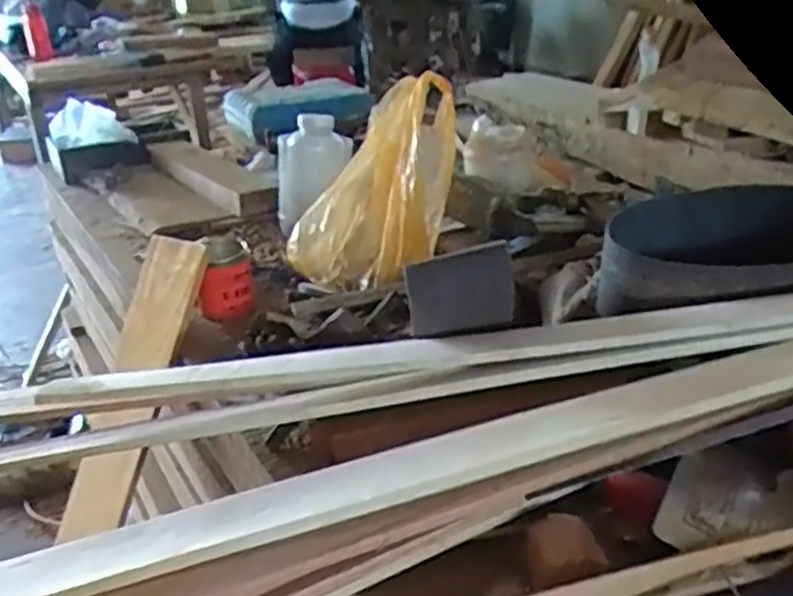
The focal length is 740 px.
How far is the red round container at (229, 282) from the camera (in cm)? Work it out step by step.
Edges: (222, 234), (227, 319)
Actual size ~ 11.1 cm
Apparent size = sqrt((227 - 222)**2 + (319 - 234)**2) = 85 px
Depth = focal length * actual size / apparent size = 740 * 11.1 / 85 = 96.6 cm
